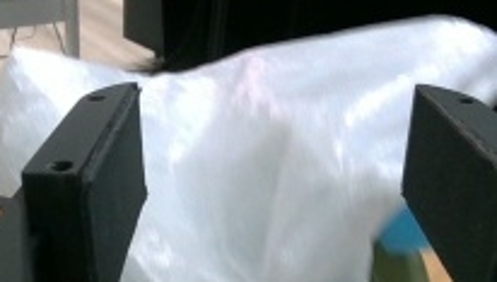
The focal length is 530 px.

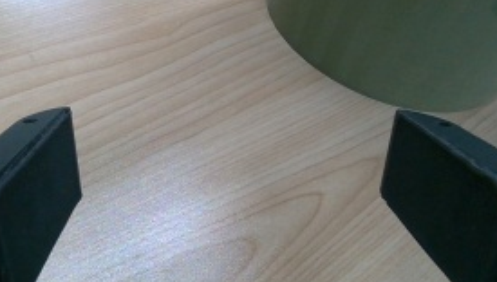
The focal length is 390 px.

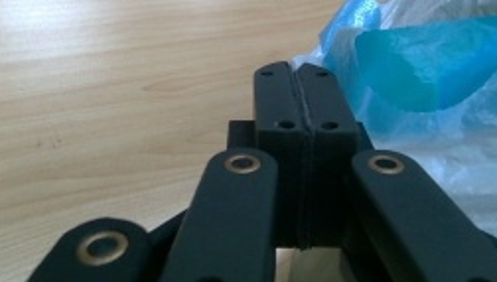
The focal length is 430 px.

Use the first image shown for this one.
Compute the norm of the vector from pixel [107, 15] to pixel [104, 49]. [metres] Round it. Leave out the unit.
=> 0.51
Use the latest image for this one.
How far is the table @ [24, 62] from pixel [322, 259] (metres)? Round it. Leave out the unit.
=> 0.24
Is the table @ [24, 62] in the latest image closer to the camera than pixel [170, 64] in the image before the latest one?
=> no
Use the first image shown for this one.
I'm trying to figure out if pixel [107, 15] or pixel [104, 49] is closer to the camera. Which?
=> pixel [104, 49]
